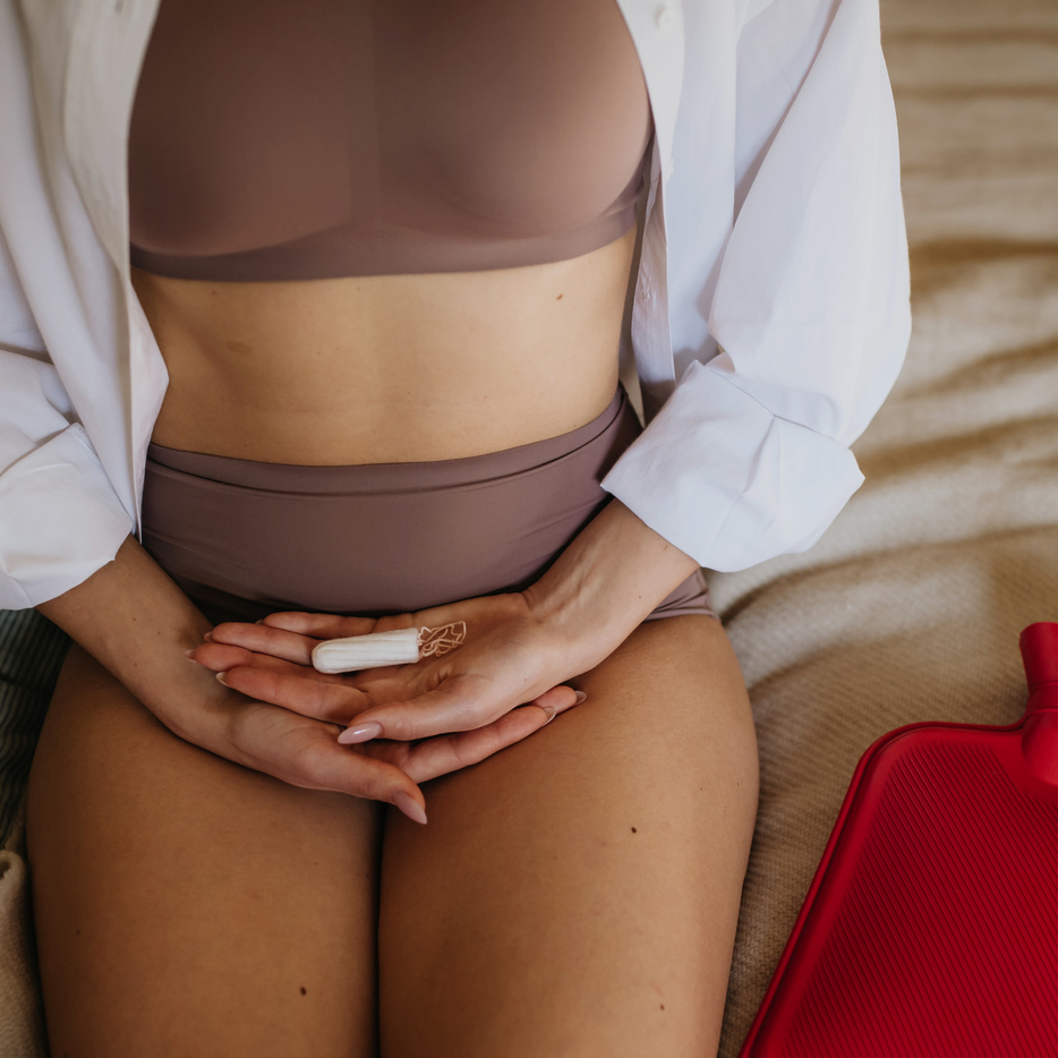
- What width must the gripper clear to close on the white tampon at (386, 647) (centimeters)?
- 1.5 cm
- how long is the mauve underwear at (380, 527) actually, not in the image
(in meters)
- 0.276 m
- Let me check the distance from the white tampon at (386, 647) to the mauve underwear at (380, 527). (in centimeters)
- 5.9 cm
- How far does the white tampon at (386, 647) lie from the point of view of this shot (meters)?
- 0.596 m
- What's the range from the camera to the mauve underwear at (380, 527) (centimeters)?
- 60.9 cm
